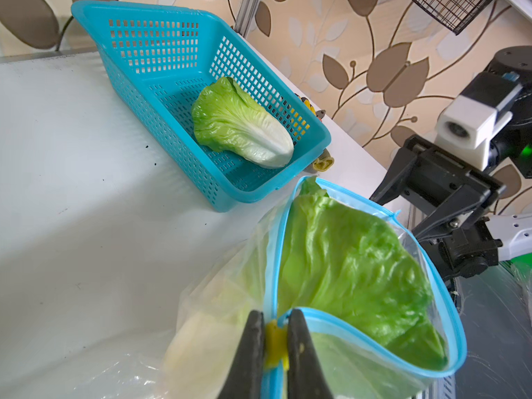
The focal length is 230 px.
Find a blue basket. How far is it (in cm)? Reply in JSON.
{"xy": [167, 49], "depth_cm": 43.3}
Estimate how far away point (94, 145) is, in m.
0.326
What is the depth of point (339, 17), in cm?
63.6
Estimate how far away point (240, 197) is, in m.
0.288
